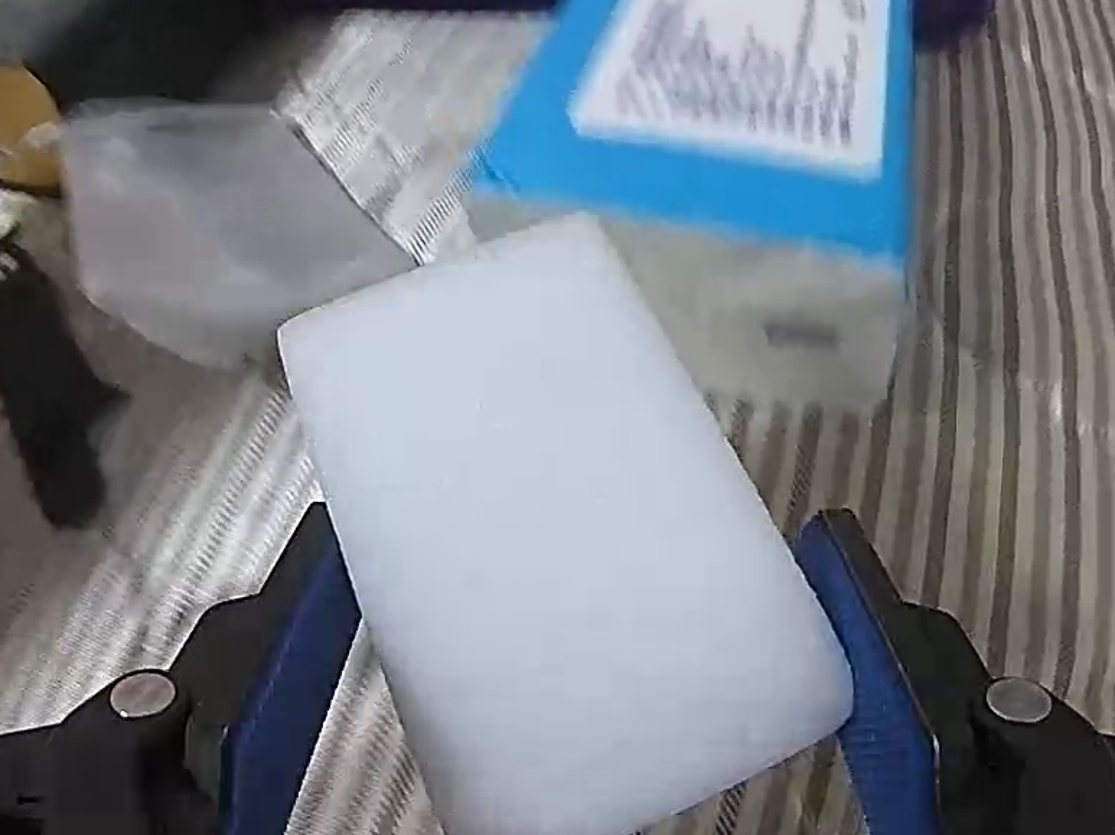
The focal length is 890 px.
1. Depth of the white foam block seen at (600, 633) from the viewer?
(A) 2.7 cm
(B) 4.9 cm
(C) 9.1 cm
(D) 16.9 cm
(C)
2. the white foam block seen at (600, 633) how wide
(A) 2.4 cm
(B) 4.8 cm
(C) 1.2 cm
(B)
